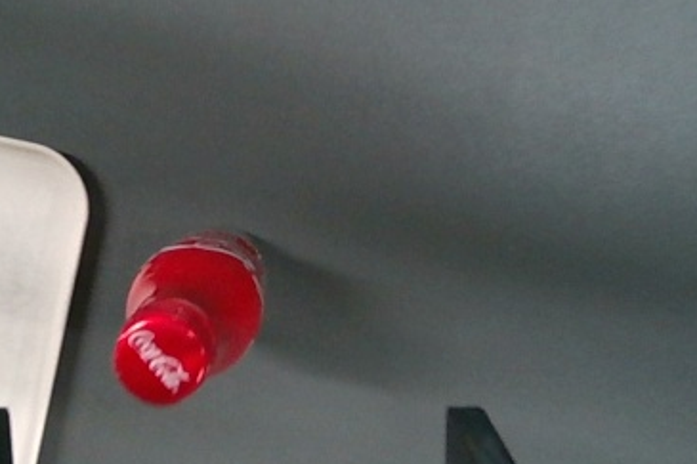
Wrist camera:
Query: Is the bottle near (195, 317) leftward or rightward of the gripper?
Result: left
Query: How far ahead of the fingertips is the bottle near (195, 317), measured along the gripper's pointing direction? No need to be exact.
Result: roughly 6cm
